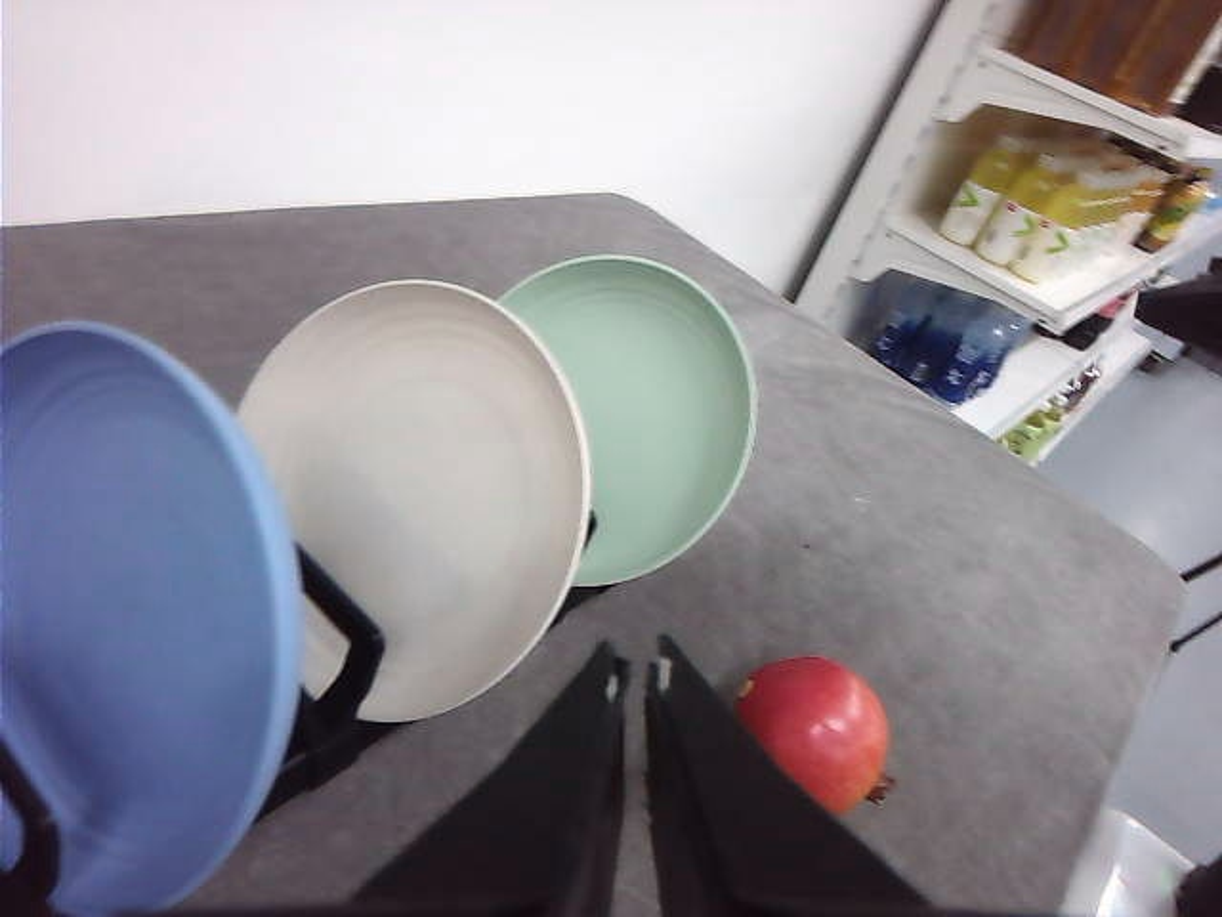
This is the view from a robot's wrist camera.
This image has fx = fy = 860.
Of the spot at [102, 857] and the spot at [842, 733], the spot at [842, 733] is higher.
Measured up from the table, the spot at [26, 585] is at 6.0 cm.
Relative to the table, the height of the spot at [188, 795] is 6.3 cm.
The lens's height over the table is 37.8 cm.
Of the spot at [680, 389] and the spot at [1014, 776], the spot at [1014, 776] is lower.
